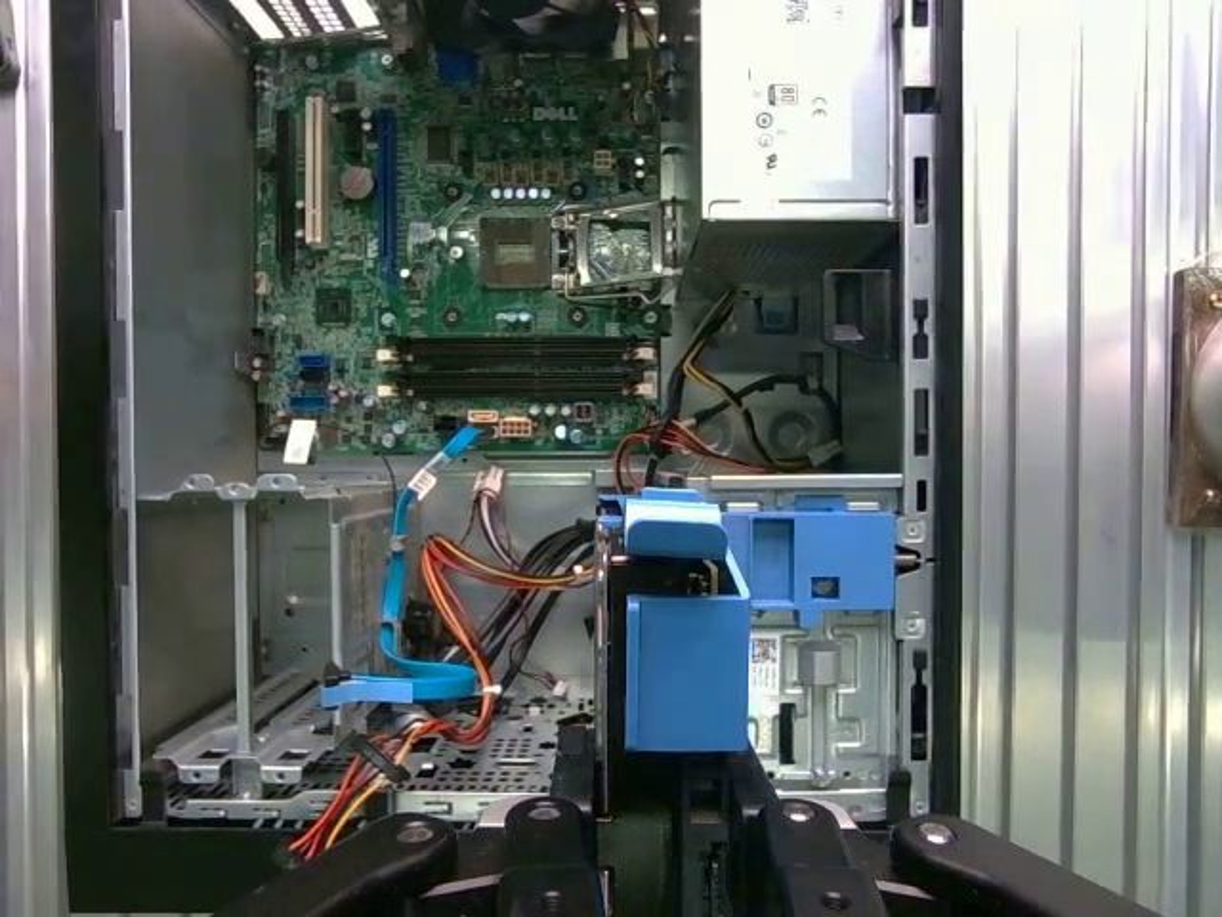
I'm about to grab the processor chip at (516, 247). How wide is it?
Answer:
1.6in
